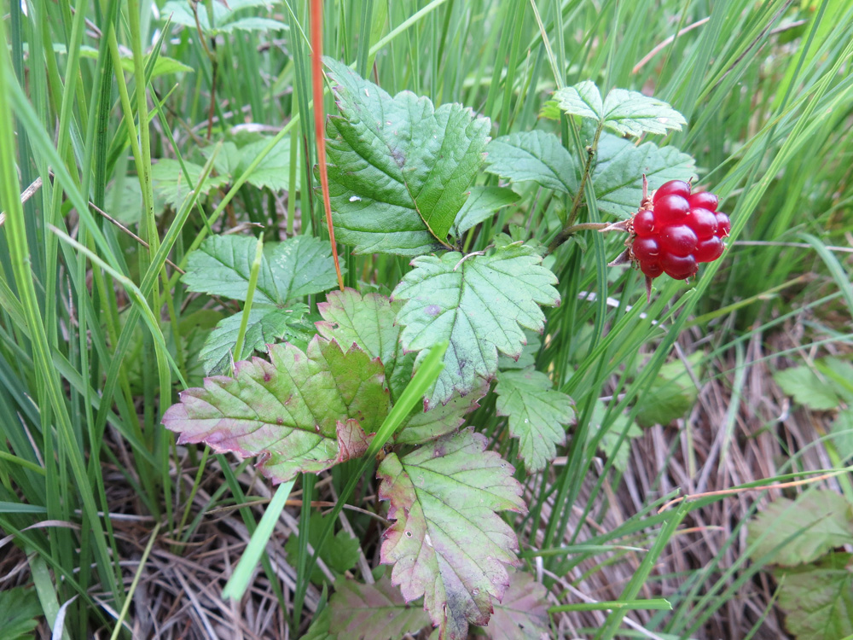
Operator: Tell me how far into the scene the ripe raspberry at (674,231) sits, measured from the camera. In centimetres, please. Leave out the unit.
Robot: 8.2
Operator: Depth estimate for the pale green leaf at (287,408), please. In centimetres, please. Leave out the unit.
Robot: 8.7
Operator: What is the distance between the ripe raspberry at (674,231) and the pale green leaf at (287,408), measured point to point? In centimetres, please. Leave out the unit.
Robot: 5.6
